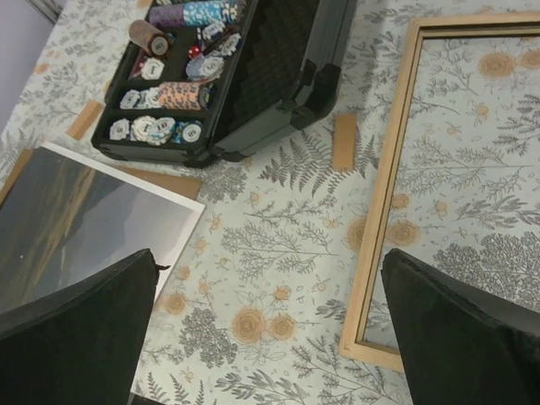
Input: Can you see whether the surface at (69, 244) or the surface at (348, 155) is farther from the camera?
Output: The surface at (69, 244)
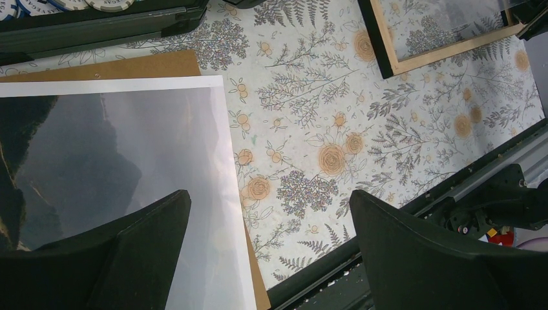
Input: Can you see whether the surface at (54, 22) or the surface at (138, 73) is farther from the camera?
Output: The surface at (138, 73)
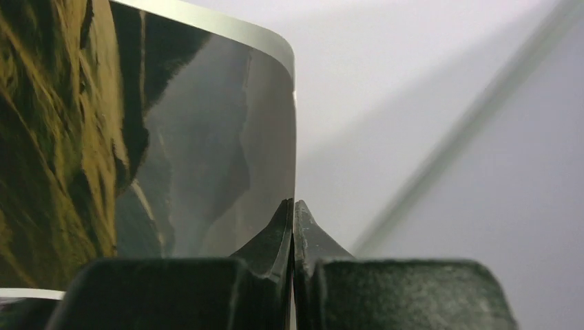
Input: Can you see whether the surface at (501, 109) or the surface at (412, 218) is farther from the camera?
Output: The surface at (412, 218)
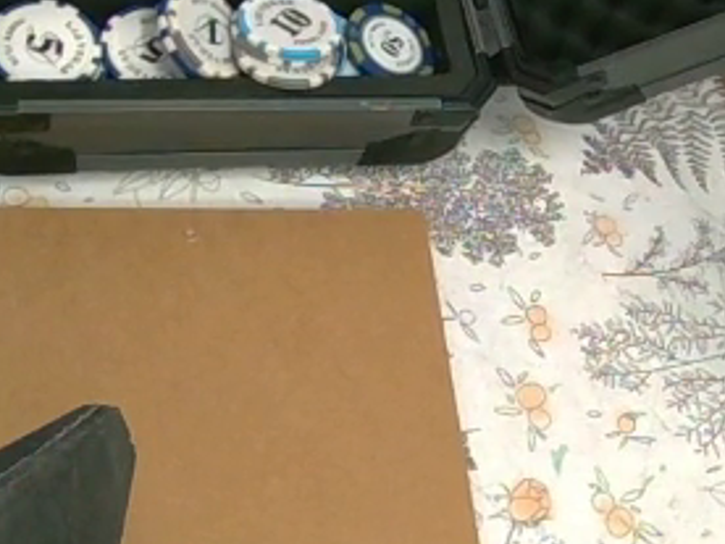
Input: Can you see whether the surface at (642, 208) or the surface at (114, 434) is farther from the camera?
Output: The surface at (642, 208)
